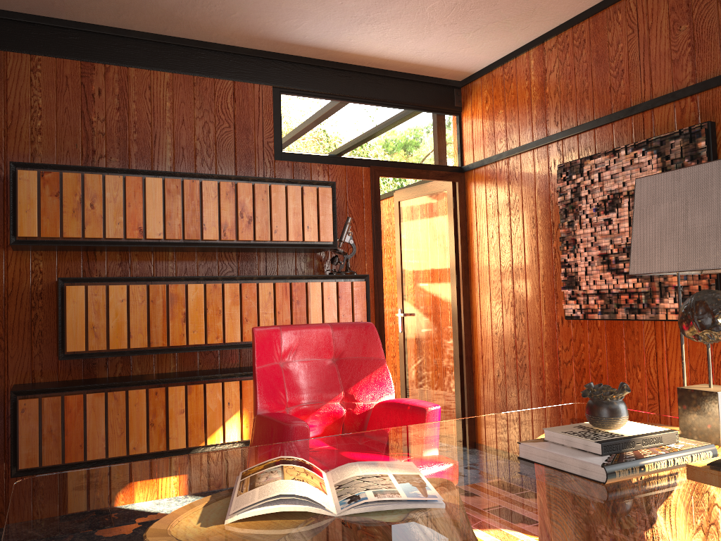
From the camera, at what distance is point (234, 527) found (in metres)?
1.15

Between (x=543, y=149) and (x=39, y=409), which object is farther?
(x=543, y=149)

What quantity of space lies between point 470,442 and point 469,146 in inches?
116

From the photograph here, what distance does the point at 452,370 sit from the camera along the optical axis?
4435mm

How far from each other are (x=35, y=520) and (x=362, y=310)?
2509mm

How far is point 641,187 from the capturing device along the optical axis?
176cm

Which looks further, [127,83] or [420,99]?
[420,99]

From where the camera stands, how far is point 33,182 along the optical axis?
2911 millimetres

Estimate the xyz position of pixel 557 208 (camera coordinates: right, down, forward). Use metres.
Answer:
(1.13, -0.35, 3.60)

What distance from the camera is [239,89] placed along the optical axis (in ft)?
12.2

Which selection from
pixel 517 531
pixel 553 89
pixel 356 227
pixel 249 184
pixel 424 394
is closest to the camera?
pixel 517 531

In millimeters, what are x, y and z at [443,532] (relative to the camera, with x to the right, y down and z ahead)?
(144, 456, 1086)

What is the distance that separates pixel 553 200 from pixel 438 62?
1.20 meters

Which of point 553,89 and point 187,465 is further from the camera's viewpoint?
point 553,89

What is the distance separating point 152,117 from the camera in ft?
11.4

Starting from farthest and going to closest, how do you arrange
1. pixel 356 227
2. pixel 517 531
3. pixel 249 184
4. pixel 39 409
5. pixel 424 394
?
1. pixel 424 394
2. pixel 356 227
3. pixel 249 184
4. pixel 39 409
5. pixel 517 531

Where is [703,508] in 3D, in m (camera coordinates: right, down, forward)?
(0.64, 0.44, 1.16)

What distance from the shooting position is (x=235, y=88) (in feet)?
12.1

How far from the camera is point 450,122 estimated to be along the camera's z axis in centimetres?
441

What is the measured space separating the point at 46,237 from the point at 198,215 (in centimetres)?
72

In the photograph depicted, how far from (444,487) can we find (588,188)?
2404 millimetres

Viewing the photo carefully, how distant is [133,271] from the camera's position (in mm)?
3385

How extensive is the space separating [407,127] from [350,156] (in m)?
0.49
